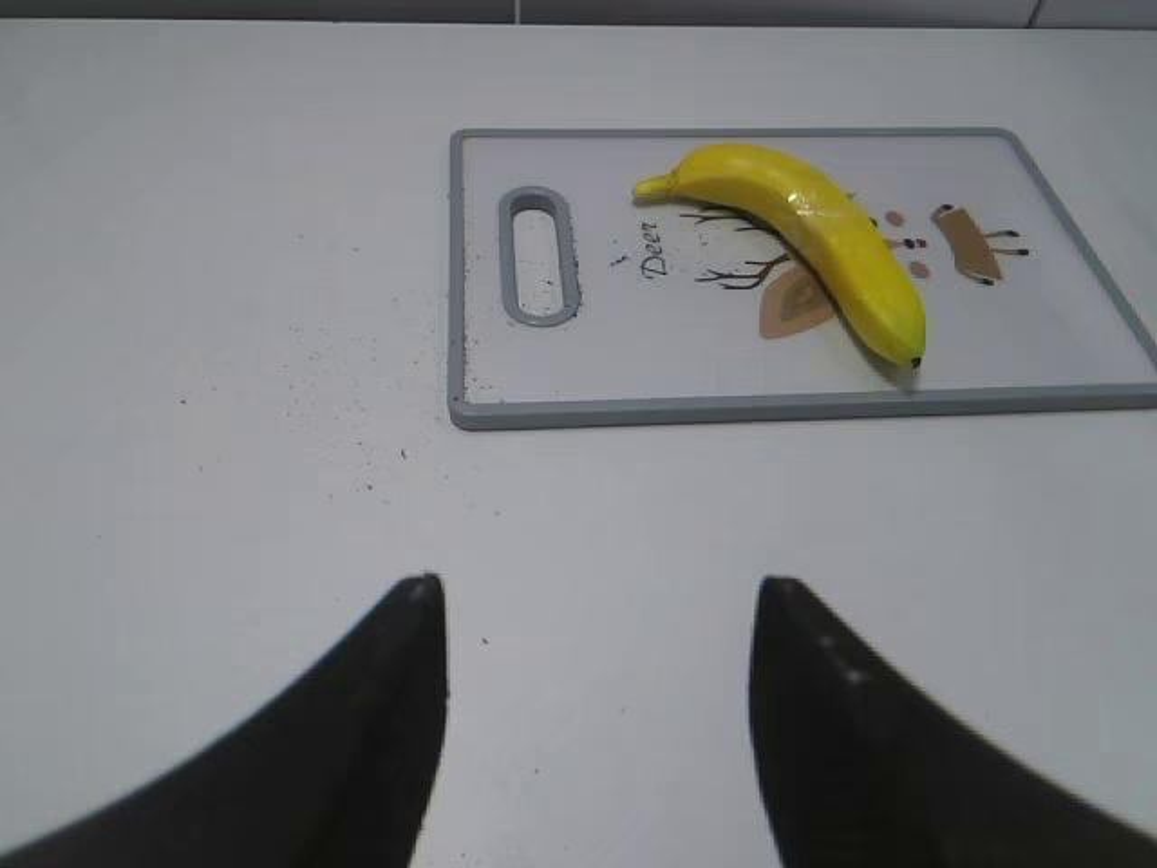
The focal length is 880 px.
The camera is 0.329 metres above the counter.
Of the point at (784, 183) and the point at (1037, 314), the point at (1037, 314) is lower.
